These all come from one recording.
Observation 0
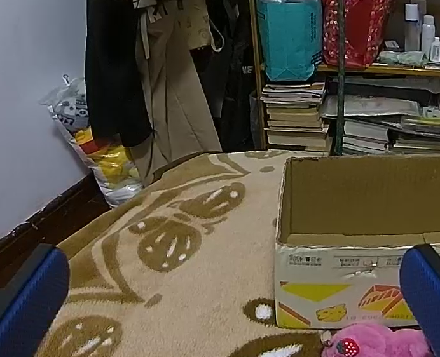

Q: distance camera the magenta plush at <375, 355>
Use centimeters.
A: 28.0
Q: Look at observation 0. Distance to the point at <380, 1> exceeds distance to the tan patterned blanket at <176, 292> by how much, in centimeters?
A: 53.6
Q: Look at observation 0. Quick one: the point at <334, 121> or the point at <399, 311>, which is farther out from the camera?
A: point at <334, 121>
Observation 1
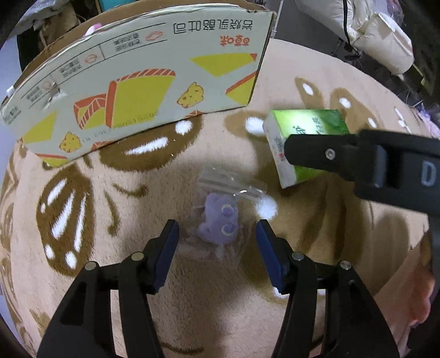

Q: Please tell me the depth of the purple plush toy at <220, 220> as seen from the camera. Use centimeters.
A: 12.2
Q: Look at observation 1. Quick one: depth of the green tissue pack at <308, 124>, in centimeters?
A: 10.3
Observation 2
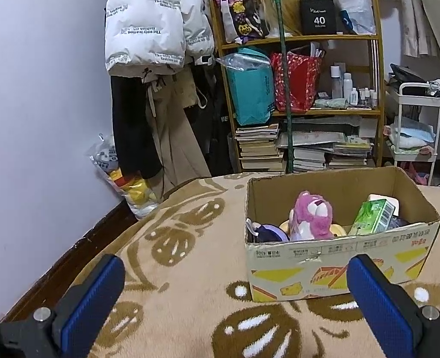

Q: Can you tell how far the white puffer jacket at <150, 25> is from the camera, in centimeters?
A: 75.5
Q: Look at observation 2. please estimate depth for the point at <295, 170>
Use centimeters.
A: 121.4
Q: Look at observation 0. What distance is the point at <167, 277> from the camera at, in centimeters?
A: 45.7
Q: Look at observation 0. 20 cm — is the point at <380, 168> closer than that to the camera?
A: no
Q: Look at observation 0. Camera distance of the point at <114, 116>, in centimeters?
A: 114.7
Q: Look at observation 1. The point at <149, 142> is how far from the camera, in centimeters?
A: 15.5
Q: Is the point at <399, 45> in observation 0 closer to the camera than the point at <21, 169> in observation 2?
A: no
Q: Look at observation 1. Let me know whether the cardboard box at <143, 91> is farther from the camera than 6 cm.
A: yes
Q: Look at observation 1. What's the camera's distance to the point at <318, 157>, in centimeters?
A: 7.6
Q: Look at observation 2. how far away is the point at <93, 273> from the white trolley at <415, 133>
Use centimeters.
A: 115.2
